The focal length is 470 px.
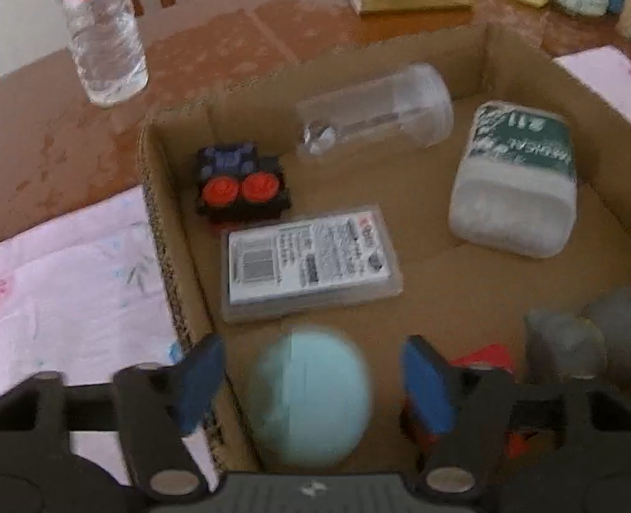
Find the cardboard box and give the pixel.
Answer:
(168, 214)

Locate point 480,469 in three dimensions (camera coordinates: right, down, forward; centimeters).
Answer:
(2.5, 3.3, 6.4)

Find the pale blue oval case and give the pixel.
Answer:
(310, 396)

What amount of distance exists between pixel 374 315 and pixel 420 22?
1.099ft

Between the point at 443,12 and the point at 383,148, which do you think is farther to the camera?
the point at 443,12

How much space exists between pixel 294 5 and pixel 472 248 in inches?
13.98

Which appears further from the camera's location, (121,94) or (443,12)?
(443,12)

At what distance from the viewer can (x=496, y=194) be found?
0.698 feet

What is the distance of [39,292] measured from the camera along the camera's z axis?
0.843 feet

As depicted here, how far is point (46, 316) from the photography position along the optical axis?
24.7 cm

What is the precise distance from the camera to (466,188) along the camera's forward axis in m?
0.22

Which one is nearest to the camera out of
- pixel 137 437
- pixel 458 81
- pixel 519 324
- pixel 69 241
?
pixel 137 437

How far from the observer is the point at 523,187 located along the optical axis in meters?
0.20

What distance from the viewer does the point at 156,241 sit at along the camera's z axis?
19.1cm

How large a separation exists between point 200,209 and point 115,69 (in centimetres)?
19.7

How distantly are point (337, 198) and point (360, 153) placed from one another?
0.108ft

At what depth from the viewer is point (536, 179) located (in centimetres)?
20.6

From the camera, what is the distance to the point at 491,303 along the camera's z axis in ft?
0.73

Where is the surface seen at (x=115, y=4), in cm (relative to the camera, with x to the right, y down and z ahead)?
(-15.9, -19.9, 30.9)
